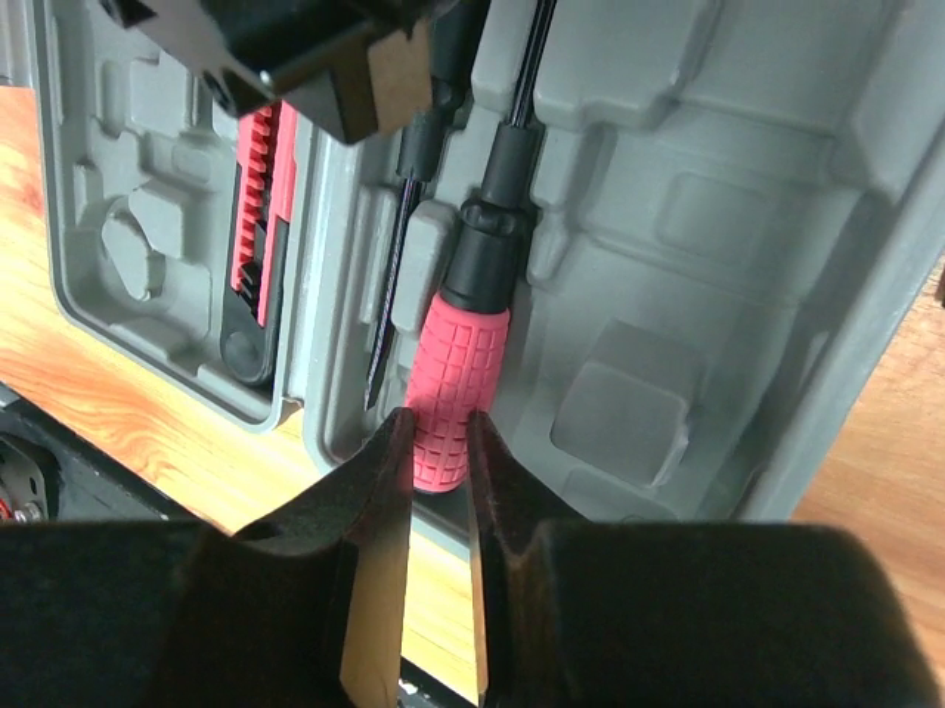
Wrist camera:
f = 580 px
lateral gap from the fingertips to the grey tool case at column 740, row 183 = 0.061 m to the right
distance, fingertips to the thin screwdriver at column 458, row 365 = 0.022 m
end effector lateral offset to the thin black shaft at column 523, row 103 = 0.018 m to the right
camera range to the thin black shaft at column 523, row 103 = 0.119 m
